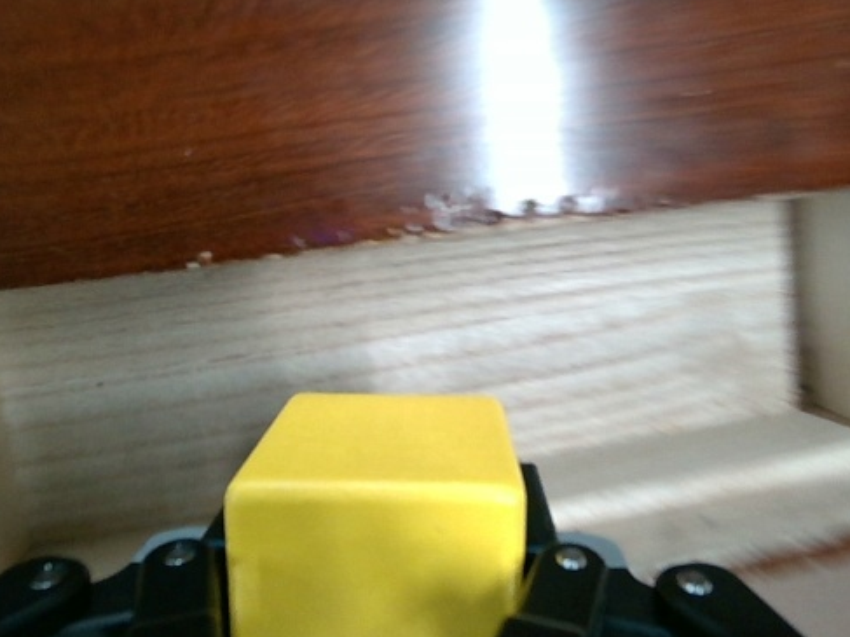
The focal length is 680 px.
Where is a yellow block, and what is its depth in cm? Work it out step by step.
Pixel: (374, 508)
Edge pixels: (226, 532), (524, 532)
Size in pixels = 524 − 226 = 298 px
Actual size ≈ 5.2 cm
Distance from the camera = focal length × actual size ÷ size in pixels = 680 × 5.2 ÷ 298 = 11.9 cm
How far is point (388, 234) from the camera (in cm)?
15.7
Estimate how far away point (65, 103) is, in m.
0.146
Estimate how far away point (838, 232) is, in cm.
24.9
